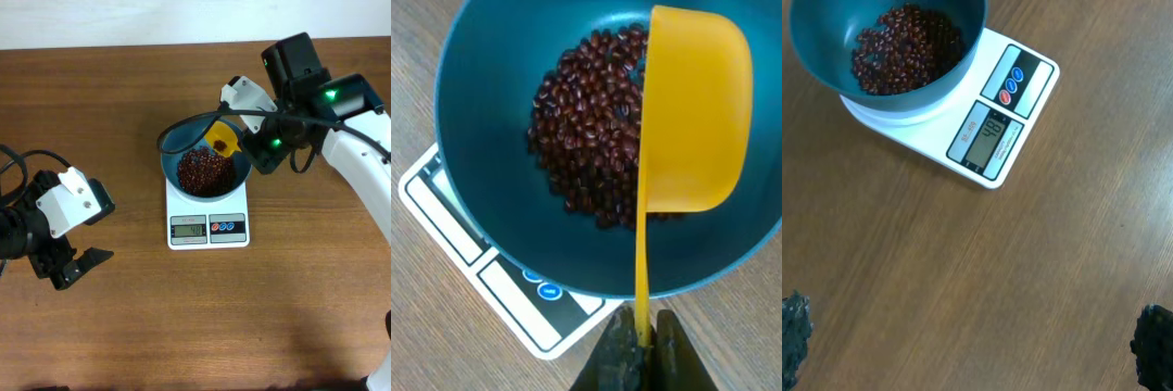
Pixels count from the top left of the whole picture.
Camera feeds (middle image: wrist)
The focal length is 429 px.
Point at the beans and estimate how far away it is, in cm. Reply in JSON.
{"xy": [582, 128], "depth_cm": 24.2}
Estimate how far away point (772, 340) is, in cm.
28.1
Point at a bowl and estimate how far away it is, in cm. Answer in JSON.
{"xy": [485, 57], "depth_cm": 20.5}
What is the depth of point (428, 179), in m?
0.272
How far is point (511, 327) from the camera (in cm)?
27.1
